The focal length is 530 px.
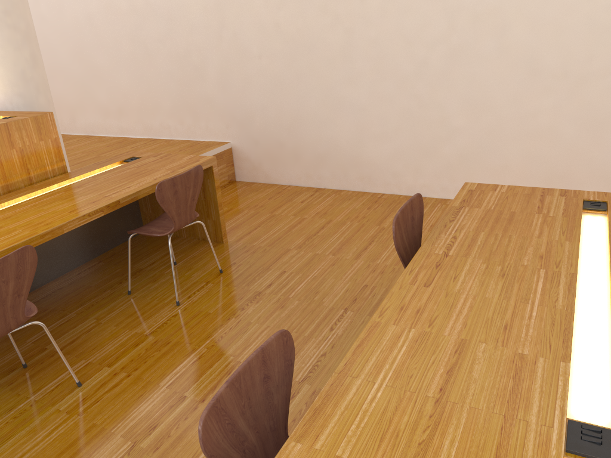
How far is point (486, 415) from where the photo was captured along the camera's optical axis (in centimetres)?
114

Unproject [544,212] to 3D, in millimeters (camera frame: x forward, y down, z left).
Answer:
(2178, -70, -984)

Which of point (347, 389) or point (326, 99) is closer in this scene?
point (347, 389)

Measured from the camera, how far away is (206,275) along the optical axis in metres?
3.21

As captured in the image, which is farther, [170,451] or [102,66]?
[102,66]

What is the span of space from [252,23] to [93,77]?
2003 millimetres

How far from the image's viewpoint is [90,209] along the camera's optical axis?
2.63m

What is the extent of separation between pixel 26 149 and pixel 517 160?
128 inches

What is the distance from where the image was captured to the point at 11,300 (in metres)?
1.99

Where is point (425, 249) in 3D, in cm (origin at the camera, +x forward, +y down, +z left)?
(193, 8, -44)

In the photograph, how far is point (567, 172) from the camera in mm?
3691

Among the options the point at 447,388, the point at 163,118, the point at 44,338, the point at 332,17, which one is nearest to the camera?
the point at 447,388

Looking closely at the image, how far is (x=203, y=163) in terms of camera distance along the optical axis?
132 inches

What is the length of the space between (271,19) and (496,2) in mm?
1734

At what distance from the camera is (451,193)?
4.13 metres

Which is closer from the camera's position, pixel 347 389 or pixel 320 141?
pixel 347 389

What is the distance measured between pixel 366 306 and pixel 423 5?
2255mm

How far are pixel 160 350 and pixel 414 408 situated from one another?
164 centimetres

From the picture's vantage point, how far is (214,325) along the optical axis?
2683 mm

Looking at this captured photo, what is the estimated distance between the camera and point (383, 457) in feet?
3.46

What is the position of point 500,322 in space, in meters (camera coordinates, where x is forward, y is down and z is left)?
(1.46, 0.26, -0.54)

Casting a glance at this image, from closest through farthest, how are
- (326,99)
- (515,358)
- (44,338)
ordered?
(515,358)
(44,338)
(326,99)

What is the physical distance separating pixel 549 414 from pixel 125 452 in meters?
1.48
